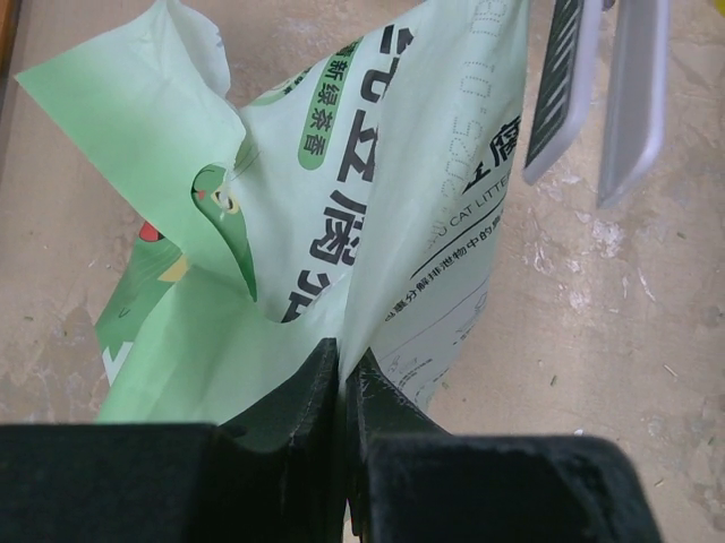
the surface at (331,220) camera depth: 0.166 meters
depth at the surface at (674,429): 0.264 meters
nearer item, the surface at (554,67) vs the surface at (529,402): the surface at (554,67)
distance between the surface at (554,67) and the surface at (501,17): 0.018 meters
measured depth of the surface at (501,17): 0.102 meters
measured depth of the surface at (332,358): 0.124 meters
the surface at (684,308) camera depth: 0.271 meters
